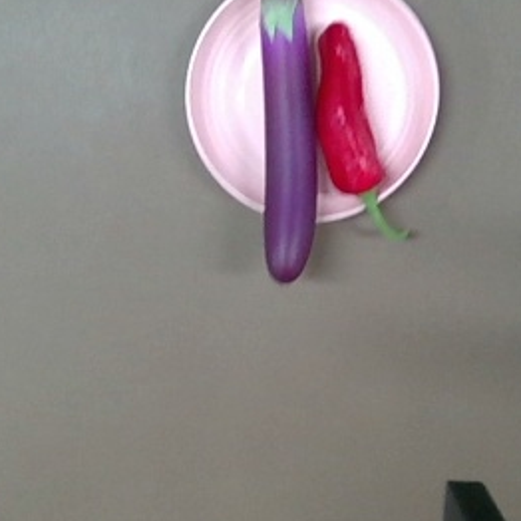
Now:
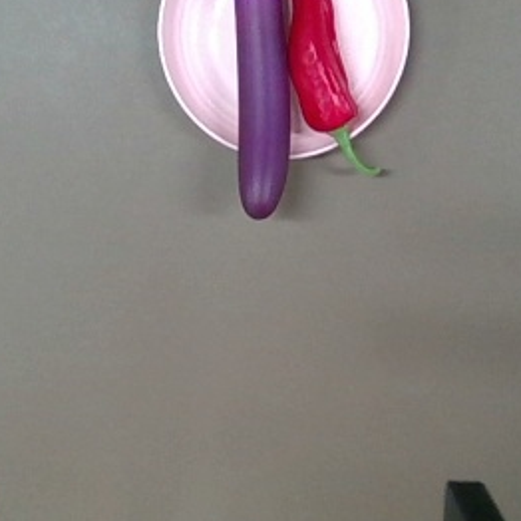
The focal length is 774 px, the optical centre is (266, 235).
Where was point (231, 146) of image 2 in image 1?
[258, 208]
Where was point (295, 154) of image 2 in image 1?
[322, 216]
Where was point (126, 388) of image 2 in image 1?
[148, 446]
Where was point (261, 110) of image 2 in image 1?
[288, 174]
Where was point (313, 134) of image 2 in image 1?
[340, 196]
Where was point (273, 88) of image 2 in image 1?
[300, 152]
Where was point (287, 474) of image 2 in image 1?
out of view
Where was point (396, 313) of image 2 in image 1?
[423, 376]
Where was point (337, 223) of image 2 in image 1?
[363, 285]
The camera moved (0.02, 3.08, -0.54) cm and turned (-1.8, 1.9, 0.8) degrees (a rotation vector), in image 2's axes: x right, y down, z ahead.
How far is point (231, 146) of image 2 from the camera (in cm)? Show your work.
Same point in image 1: (258, 208)
Lens distortion: small
With the camera's turn undone = (258, 208) rotated by (1.8, -1.9, -0.8) degrees = (232, 184)
Shift in y = 184 - 146 = 38 px
Pixels from centre = 184 - 235 = -51 px
Depth = (focal length * move down - pixels from centre * move ahead) / shift = (774 * 3.08 - (-51) * (-0.54)) / 38 = (2383.92 - 27.54) / 38 = 2356.38 / 38 = 62.0 cm
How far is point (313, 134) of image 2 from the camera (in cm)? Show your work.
Same point in image 1: (340, 196)
Lens distortion: small
With the camera's turn undone = (340, 196) rotated by (1.8, -1.9, -0.8) degrees = (314, 171)
Shift in y = 171 - 134 = 37 px
Pixels from centre = 171 - 235 = -64 px
Depth = (focal length * move down - pixels from centre * move ahead) / shift = (774 * 3.08 - (-64) * (-0.54)) / 37 = (2383.92 - 34.56) / 37 = 2349.36 / 37 = 63.5 cm
